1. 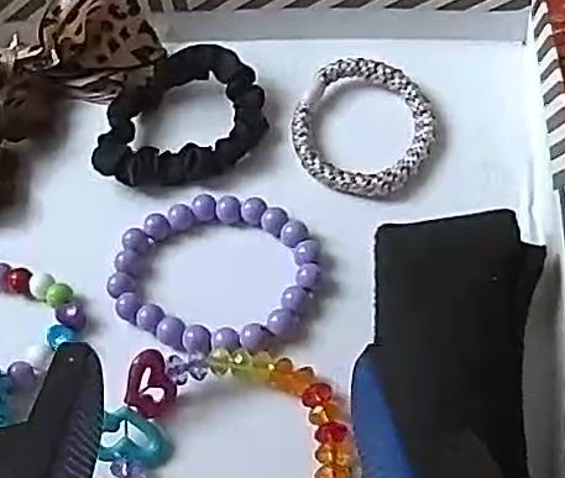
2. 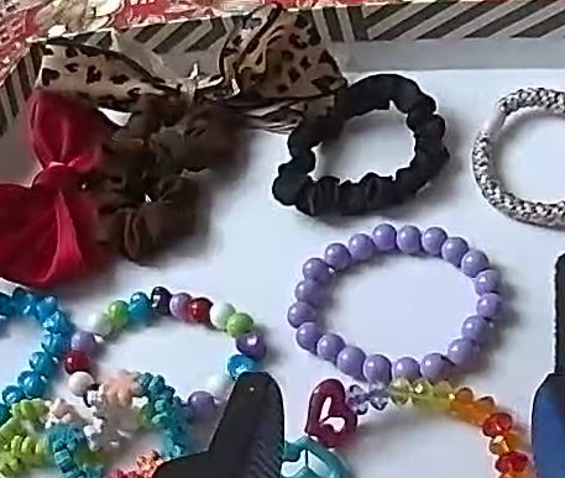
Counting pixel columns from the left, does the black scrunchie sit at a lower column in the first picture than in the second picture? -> yes
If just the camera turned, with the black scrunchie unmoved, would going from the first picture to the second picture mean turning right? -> no
